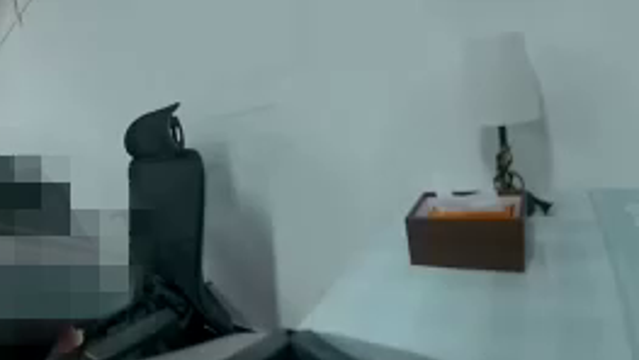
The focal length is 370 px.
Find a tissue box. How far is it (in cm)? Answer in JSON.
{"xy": [470, 229], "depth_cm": 55.6}
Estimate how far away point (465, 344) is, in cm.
42.2
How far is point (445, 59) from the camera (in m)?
0.824
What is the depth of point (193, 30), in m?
1.240
